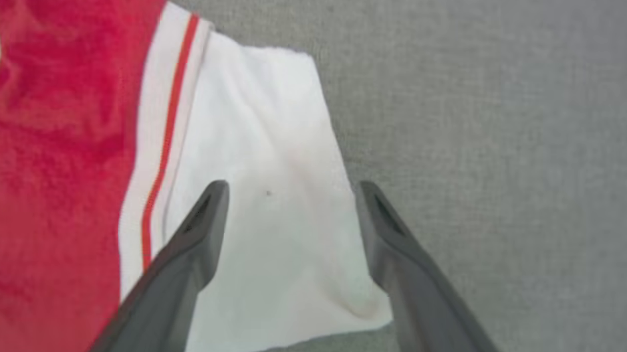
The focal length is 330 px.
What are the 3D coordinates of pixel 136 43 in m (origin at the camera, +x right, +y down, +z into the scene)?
(-0.068, -0.052, 0.119)

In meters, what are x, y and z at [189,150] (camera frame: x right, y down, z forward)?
(-0.050, -0.010, 0.128)

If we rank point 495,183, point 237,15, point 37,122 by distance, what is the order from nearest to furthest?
point 37,122, point 237,15, point 495,183

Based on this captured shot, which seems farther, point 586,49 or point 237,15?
point 586,49

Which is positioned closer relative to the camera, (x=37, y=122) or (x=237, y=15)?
(x=37, y=122)

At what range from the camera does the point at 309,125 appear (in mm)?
135

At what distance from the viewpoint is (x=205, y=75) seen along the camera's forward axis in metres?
0.126

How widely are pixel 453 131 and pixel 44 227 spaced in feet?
0.598

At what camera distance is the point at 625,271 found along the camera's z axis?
0.573 feet

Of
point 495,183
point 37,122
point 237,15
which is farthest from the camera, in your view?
point 495,183

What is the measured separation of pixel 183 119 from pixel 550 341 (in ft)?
0.666

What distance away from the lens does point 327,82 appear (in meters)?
0.148

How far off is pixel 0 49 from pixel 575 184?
268 millimetres

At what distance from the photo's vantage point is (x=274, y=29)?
0.477ft

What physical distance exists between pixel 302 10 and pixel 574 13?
0.480 feet

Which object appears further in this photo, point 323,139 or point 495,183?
point 495,183

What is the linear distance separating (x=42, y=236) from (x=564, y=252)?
23.8 centimetres

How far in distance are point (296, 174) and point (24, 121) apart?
0.360 feet

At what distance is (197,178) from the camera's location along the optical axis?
0.425 feet

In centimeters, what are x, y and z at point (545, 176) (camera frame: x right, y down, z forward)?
(11.4, 0.0, 16.7)

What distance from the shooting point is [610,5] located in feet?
0.597

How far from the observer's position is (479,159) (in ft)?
0.528

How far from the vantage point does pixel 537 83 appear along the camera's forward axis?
168 mm
